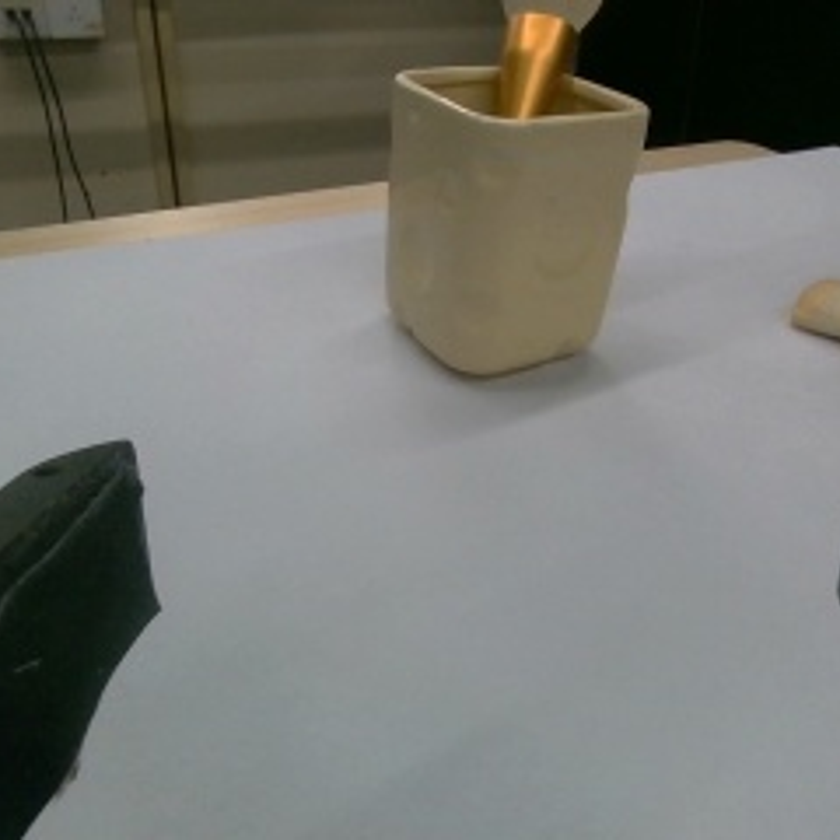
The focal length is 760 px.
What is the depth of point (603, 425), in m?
0.305
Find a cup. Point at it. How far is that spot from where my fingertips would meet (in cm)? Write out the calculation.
Where the fingertips would meet: pixel (486, 470), depth ≈ 11.4 cm
Cup: pixel (512, 211), depth ≈ 27.5 cm
Ahead = object depth - fingertip depth = 27.5 - 11.4 = 16.1 cm
Right of the fingertips ≈ 2.3 cm
Down from the fingertips ≈ -8.3 cm
Distance = √(ahead² + right² + down²) = √(16.1² + 2.3² + (-8.3)²) = 18.3 cm
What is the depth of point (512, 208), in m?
0.274
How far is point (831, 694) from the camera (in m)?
0.207
